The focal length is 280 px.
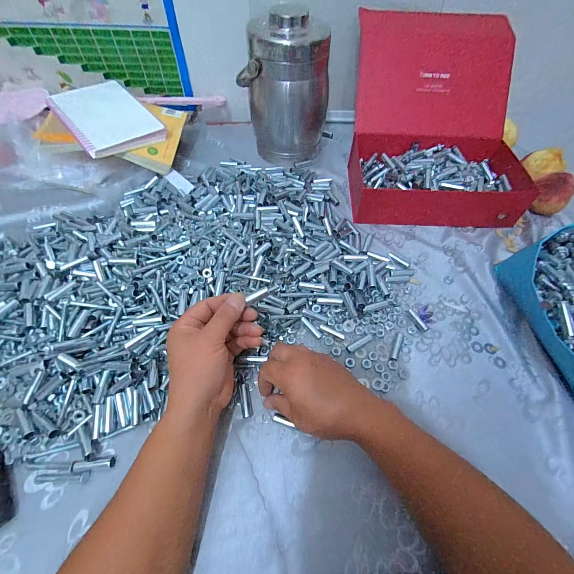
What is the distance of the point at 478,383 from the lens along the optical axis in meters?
0.367

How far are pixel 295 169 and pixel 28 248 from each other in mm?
502

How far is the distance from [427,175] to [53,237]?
664 millimetres

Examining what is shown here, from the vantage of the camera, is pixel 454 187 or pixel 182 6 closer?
pixel 454 187

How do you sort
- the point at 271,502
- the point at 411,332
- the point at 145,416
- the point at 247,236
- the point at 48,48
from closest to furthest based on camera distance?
the point at 271,502 < the point at 145,416 < the point at 411,332 < the point at 247,236 < the point at 48,48

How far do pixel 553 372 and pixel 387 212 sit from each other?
349mm

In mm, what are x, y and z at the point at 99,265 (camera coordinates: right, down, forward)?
(-274, -30, 420)

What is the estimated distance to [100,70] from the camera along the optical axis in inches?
25.78

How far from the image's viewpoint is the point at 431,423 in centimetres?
33.9

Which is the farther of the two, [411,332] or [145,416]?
[411,332]

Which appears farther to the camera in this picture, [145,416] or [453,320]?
[453,320]

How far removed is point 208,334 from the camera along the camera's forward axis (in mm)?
283

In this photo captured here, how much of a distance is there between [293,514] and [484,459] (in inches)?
9.03

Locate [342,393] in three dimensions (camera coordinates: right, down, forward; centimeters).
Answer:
(5.3, 10.2, 26.5)

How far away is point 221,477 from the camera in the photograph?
308mm

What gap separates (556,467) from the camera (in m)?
0.314

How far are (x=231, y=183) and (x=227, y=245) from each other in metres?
0.187

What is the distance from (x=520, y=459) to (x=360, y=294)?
27.1 cm

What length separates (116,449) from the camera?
0.325 m

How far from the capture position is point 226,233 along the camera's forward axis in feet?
1.461

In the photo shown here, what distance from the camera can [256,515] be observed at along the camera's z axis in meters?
0.289

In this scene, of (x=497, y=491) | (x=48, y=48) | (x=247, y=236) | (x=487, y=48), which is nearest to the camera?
(x=497, y=491)

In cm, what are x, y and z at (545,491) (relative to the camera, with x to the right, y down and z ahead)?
(29.0, 23.0, 30.5)
